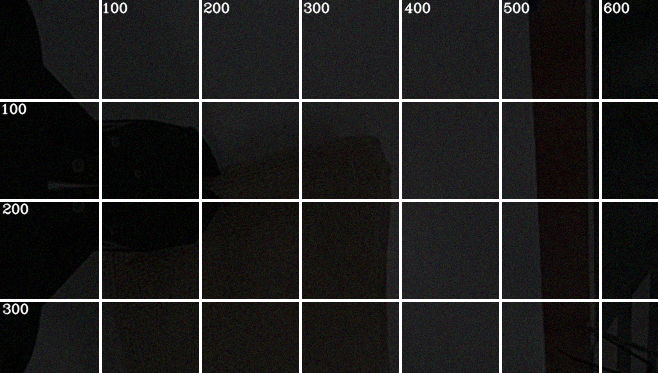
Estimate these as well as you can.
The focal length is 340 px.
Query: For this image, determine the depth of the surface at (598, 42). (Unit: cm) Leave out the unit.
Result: 233.1
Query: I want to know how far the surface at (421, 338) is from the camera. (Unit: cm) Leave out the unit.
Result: 33.0
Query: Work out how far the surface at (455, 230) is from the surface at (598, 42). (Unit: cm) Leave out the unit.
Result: 285.5
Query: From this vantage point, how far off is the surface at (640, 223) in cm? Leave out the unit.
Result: 318.7
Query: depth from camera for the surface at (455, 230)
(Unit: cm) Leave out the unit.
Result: 33.9
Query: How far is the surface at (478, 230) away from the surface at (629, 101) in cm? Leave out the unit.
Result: 342.3
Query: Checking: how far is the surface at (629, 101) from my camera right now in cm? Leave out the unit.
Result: 275.8
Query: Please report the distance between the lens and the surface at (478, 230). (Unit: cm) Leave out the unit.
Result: 35.9
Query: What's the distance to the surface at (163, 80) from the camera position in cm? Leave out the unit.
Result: 18.6
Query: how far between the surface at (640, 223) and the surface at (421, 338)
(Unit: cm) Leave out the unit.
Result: 406.6
